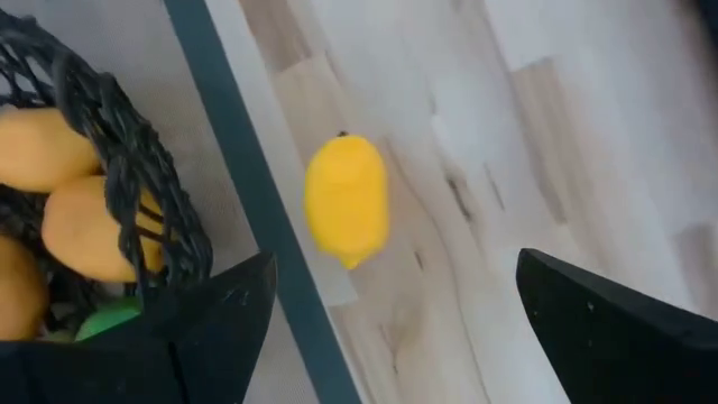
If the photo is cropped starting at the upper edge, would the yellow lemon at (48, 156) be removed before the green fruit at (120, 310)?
yes
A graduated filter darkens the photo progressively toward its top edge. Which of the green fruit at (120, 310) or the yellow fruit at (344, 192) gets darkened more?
the yellow fruit
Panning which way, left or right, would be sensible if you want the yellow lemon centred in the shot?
left
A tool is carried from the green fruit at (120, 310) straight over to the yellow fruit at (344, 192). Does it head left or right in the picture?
right
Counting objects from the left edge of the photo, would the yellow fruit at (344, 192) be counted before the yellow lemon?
no
